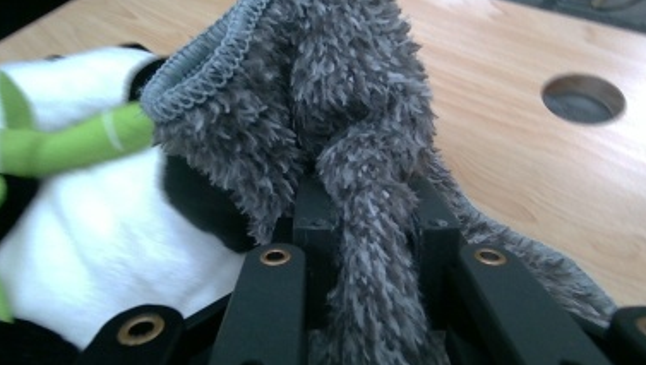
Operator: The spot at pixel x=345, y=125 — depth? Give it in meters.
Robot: 0.093 m
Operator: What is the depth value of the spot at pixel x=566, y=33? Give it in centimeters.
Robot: 28.6 cm
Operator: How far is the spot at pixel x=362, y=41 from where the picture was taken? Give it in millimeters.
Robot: 91 mm
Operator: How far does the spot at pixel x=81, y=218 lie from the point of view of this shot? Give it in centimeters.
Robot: 13.3 cm
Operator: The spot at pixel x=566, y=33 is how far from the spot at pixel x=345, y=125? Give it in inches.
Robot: 11.3 in
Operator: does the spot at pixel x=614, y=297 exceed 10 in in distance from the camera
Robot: no
